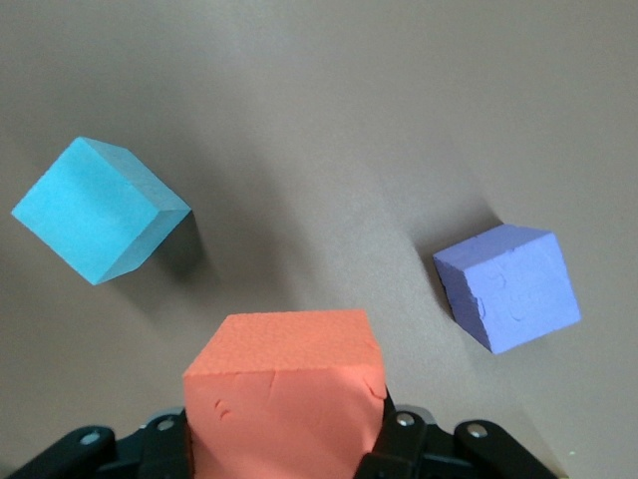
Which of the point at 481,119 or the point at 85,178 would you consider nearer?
the point at 85,178

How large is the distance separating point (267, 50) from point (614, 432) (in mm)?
392

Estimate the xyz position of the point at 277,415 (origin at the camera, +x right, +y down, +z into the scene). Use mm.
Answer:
(-12, 49, 109)

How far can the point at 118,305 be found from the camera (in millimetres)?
277

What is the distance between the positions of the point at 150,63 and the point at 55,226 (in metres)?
0.127

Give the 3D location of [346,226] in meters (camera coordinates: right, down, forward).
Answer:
(0.018, -0.011, 0.279)

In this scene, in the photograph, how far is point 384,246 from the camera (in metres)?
0.281

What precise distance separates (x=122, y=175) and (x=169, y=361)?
0.143 m

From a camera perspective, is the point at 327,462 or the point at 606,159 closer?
the point at 327,462

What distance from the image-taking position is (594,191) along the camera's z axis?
284mm

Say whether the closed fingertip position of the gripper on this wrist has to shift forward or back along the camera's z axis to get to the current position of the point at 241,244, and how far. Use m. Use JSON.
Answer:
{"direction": "forward", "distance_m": 0.113}

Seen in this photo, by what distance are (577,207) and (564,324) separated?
0.101m

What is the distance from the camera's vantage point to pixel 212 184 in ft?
0.891

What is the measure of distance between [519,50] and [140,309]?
329 millimetres

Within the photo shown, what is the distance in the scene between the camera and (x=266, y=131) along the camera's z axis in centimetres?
26.9

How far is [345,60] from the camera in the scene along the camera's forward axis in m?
0.267

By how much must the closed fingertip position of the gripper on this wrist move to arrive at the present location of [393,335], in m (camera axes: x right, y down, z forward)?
(0.065, 0.011, 0.124)

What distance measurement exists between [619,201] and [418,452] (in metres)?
0.285

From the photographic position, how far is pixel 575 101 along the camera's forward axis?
276 mm

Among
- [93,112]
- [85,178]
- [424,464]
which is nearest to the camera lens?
[424,464]

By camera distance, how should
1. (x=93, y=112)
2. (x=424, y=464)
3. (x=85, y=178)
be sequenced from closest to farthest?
(x=424, y=464) < (x=85, y=178) < (x=93, y=112)

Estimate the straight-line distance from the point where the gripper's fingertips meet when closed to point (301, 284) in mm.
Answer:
121

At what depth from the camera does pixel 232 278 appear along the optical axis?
279 mm

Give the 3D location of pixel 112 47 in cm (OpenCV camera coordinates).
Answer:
(-14.2, -13.1, 25.9)

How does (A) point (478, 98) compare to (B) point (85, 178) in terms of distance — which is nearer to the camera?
(B) point (85, 178)

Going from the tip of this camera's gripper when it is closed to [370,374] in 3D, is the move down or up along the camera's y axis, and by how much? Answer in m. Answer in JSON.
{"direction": "up", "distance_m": 0.021}

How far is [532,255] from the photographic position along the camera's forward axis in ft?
0.751
